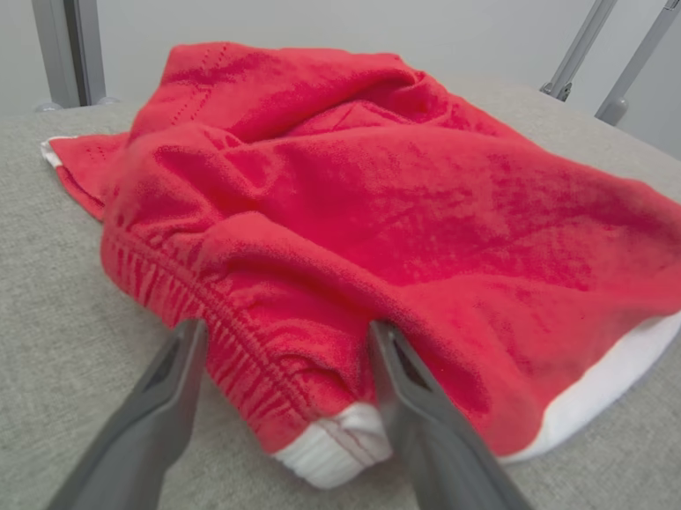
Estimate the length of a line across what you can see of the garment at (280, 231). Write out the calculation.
Real size ≈ 24.6 cm
Edges: (94, 135), (611, 402)
Apparent size = √((611 − 94)² + (402 − 135)²) = 582 px
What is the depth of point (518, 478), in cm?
13.2
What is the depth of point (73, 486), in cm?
6.3
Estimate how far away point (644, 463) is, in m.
0.148
